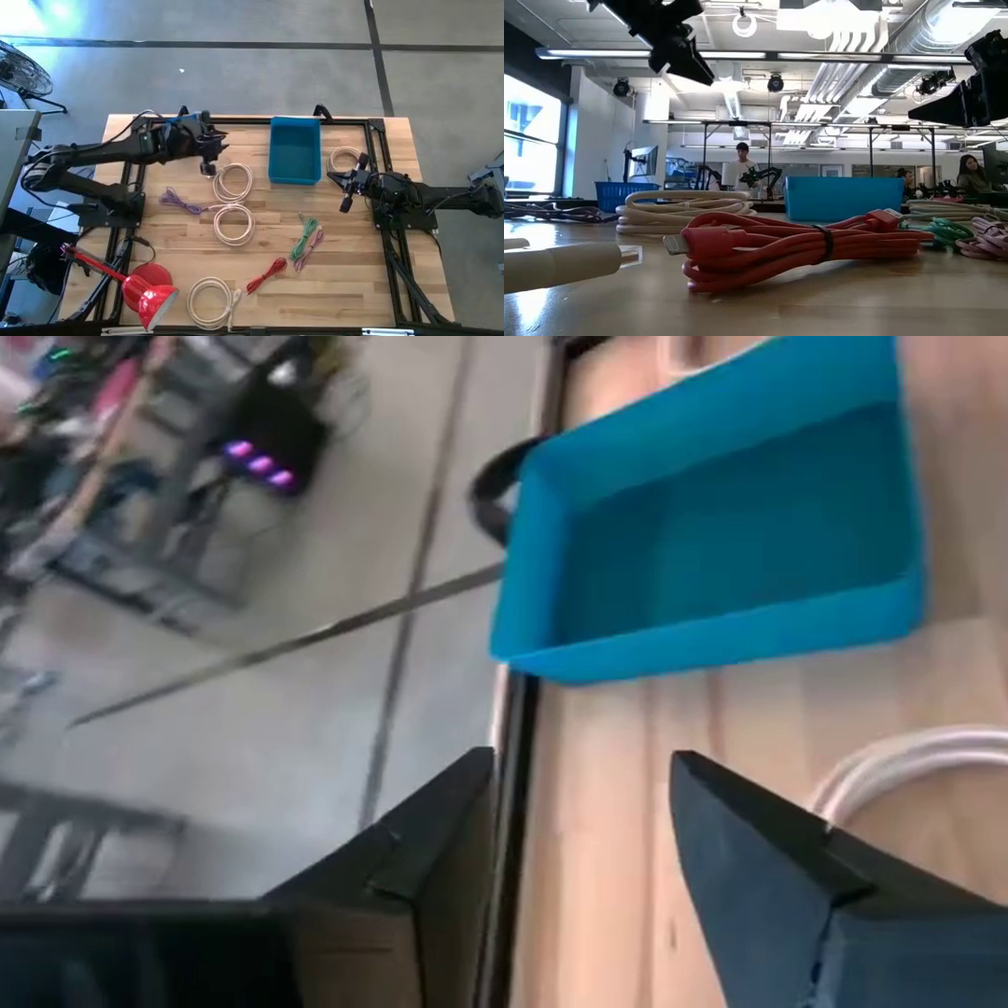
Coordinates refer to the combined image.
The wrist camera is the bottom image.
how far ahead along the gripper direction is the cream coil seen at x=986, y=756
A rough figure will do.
About 15 cm along the axis.

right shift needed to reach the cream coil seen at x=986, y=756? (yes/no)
Yes.

